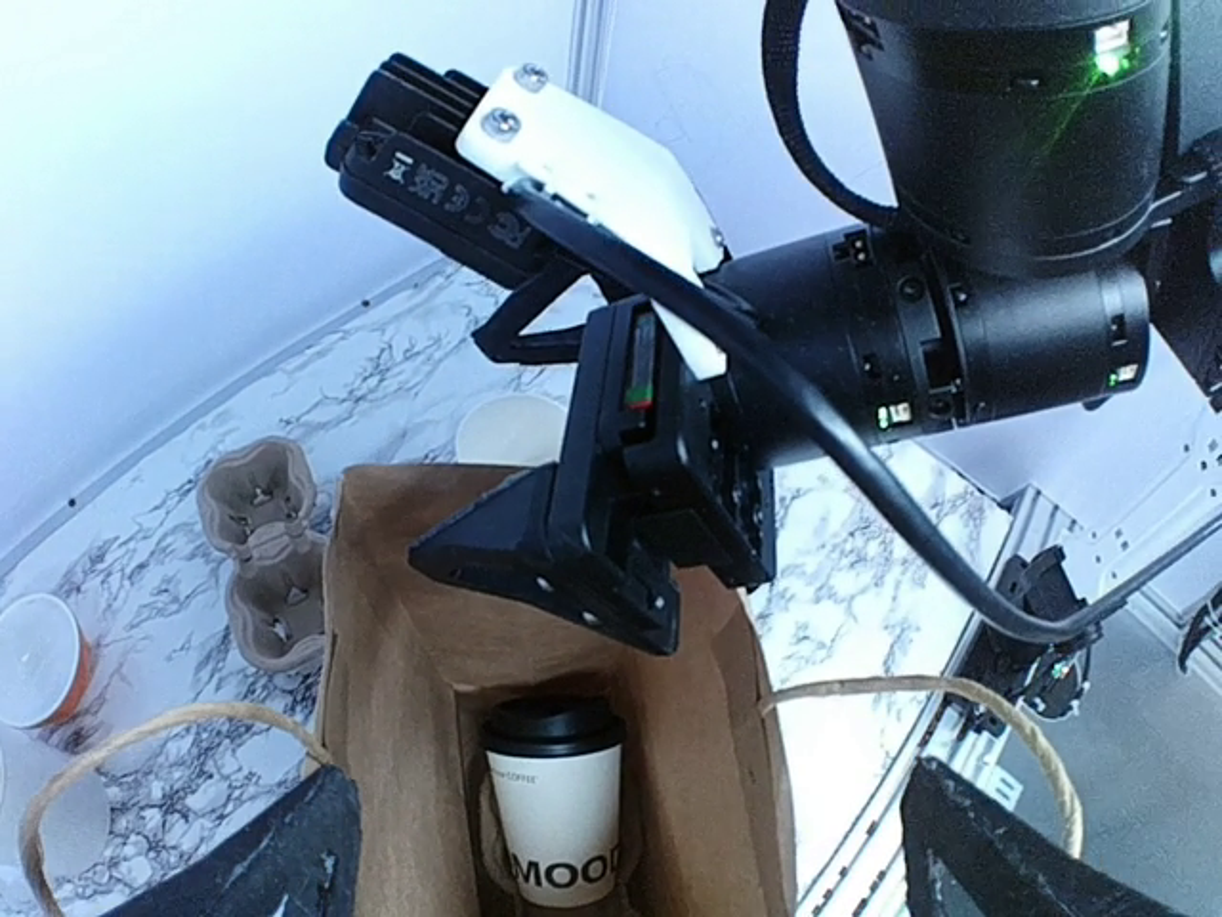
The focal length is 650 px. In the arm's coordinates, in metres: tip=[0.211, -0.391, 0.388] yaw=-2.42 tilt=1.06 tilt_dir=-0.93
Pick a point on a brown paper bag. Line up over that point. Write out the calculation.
Brown paper bag: at (388, 610)
Going straight down, the gripper lands at: (562, 855)
Gap right in the image ≈ -0.083 m
Gap up in the image ≈ 0.095 m
Image right, in the arm's axes = (cos(yaw), sin(yaw)) = (cos(-2.42), sin(-2.42)) = (-0.751, -0.661)
Image up, in the arm's axes = (-sin(yaw), cos(yaw)) = (0.661, -0.751)
Move = gap right × image right + gap up × image up = -0.083 × (-0.751, -0.661) + 0.095 × (0.661, -0.751) = (0.125, -0.016) m
New position = tip + move = (0.211, -0.391) + (0.125, -0.016) = (0.336, -0.407) m
Distance to move = √(0.125² + (-0.016)²) = 0.126 m
Already lined up (within 0.02 m)? 0.126 ≥ 0.02, so no
